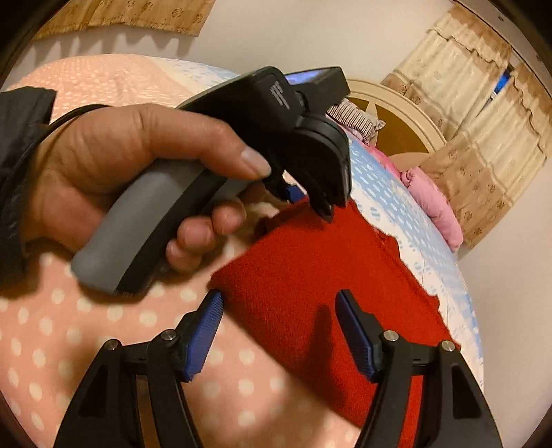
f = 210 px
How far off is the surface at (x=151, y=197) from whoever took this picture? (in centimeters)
Its depth is about 7.8 cm.
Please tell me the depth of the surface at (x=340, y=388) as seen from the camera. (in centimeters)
Looks like 10.0 cm.
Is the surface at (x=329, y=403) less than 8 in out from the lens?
yes
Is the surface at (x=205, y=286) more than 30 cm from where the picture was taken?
no
